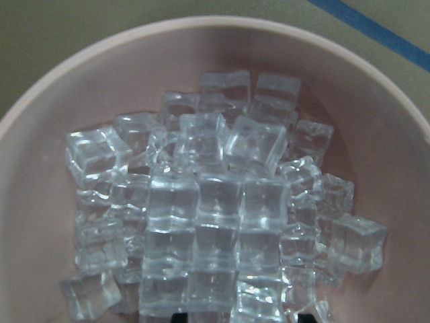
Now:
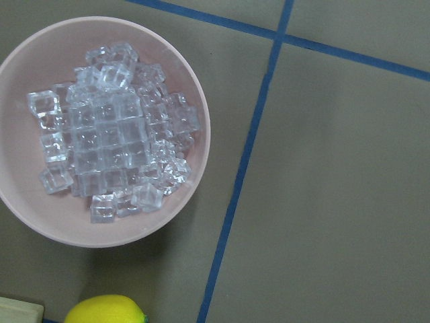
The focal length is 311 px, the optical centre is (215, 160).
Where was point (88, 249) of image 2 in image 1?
out of view
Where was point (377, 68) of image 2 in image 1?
out of view
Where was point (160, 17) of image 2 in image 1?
[322, 19]
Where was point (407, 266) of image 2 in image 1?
out of view
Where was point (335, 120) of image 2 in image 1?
out of view
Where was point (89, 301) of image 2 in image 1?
out of view
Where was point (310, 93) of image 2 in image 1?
out of view
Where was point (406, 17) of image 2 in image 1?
out of view
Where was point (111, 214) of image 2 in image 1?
out of view
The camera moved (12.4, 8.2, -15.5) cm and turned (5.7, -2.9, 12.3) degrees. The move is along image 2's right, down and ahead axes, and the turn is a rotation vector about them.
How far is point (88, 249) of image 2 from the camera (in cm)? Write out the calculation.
In image 1: out of view, so can't triangulate
Depth ~ 37.2 cm
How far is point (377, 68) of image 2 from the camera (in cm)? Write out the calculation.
In image 1: out of view, so can't triangulate
Depth ~ 36.0 cm
